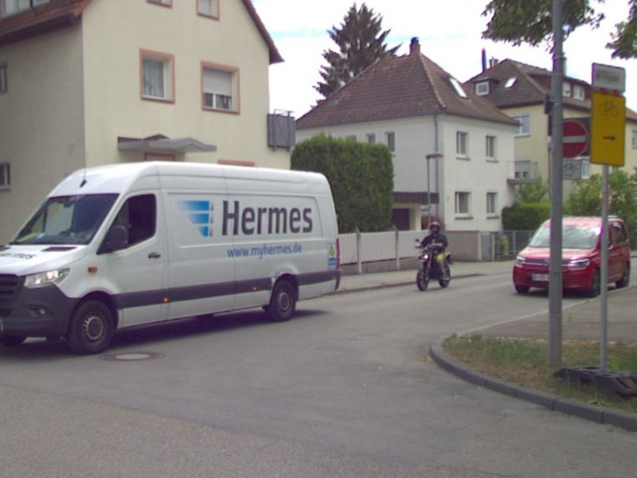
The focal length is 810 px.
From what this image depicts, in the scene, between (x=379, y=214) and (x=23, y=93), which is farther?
(x=379, y=214)

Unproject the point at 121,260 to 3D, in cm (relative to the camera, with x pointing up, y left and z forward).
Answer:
(-28, 264, 1055)

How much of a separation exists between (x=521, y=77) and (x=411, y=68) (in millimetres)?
17941

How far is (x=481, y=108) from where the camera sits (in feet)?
137

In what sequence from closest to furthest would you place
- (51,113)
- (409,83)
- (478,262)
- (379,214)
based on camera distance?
1. (51,113)
2. (379,214)
3. (478,262)
4. (409,83)

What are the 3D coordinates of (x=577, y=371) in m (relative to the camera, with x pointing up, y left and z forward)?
(-1.21, -2.43, 8.03)

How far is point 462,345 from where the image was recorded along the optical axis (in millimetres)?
10043

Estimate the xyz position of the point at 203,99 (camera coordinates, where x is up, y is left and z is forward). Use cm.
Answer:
(417, 354, 2447)

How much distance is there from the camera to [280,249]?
13.7m

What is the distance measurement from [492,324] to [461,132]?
25.6m

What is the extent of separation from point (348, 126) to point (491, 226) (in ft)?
28.2

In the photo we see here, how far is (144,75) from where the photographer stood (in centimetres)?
2264

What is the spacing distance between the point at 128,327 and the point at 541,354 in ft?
17.1

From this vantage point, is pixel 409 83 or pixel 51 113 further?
pixel 409 83

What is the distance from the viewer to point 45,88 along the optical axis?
2158cm

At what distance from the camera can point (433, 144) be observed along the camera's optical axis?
3741 cm

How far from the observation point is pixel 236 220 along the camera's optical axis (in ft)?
41.8

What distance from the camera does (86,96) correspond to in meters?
20.7

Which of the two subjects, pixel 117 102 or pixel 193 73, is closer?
pixel 117 102

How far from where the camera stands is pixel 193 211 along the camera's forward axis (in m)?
11.9

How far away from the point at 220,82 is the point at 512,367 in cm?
1864

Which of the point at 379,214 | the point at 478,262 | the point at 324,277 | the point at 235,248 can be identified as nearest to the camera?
the point at 235,248

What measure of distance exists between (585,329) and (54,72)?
610 inches
